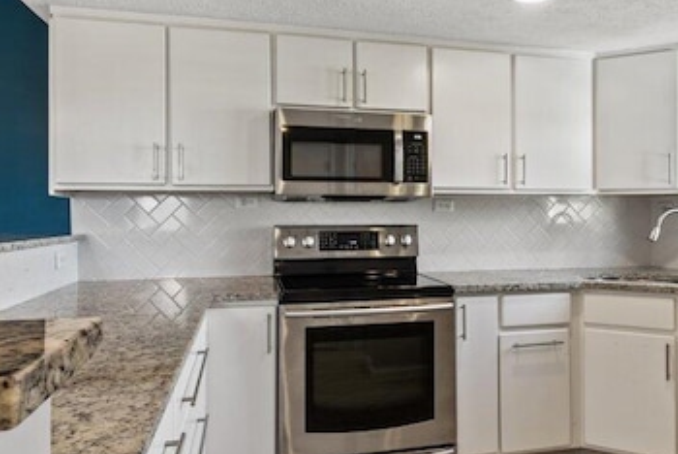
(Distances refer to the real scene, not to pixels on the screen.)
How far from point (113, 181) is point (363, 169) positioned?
1128 millimetres

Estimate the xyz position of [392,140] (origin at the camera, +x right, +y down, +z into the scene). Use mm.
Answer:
(271, -425, 2826)

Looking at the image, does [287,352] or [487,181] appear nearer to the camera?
[287,352]

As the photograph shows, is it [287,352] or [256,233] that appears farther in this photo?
[256,233]

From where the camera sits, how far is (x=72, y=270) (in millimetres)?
2885

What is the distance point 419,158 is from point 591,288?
1065mm

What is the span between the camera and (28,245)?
231 cm

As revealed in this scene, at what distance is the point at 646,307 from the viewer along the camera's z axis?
8.51ft

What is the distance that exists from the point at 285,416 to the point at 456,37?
2003 millimetres

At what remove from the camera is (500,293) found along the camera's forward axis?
8.91 feet

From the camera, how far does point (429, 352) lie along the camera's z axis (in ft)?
8.58

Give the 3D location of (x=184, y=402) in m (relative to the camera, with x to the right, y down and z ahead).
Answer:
(-0.41, 0.48, 1.66)

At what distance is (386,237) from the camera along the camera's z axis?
121 inches

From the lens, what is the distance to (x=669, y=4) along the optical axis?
234cm

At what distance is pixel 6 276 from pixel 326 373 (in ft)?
4.10

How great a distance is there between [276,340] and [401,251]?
2.93 ft

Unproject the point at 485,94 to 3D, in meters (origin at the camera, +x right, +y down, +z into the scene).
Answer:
(0.79, -0.71, 3.01)

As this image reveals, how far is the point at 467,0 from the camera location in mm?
2405

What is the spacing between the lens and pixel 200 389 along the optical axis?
2134 mm

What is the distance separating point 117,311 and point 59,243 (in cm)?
74
